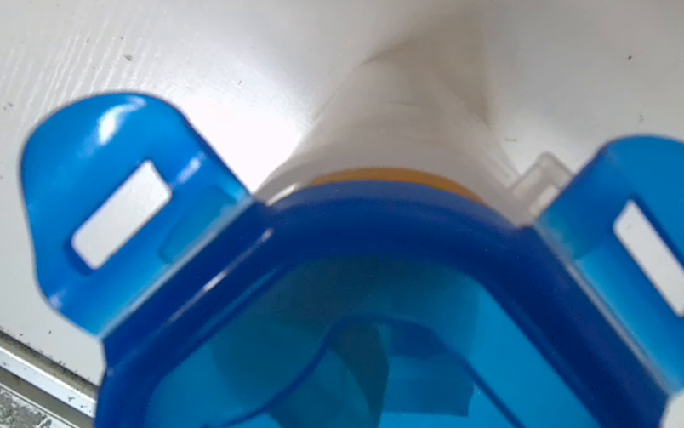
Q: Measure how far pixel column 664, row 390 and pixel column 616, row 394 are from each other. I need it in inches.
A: ~0.4 inches
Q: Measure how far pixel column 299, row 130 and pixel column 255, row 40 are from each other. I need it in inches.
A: ~1.4 inches
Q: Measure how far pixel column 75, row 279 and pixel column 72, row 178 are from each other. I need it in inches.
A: ~0.7 inches
